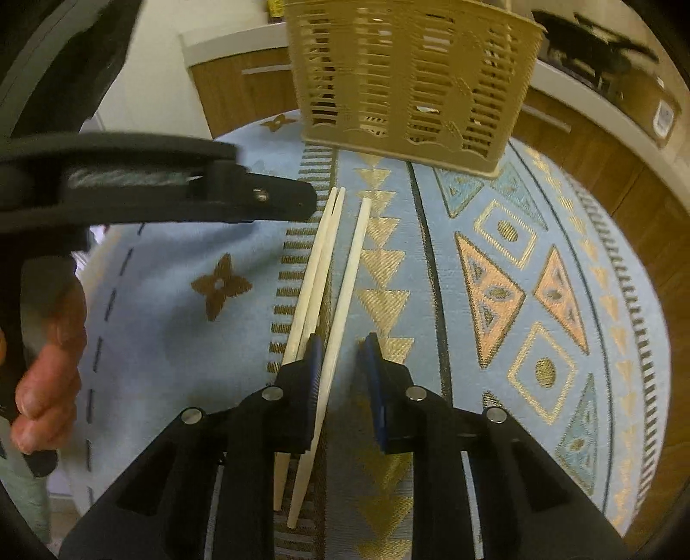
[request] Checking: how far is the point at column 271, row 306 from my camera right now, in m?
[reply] Around 0.15 m
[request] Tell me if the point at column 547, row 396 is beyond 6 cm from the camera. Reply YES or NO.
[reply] YES
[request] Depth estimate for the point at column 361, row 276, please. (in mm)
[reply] Around 153 mm
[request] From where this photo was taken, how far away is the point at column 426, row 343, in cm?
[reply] Around 13 cm
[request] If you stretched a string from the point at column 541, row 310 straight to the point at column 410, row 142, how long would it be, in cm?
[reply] Around 16 cm
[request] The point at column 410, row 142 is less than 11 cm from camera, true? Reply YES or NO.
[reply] NO
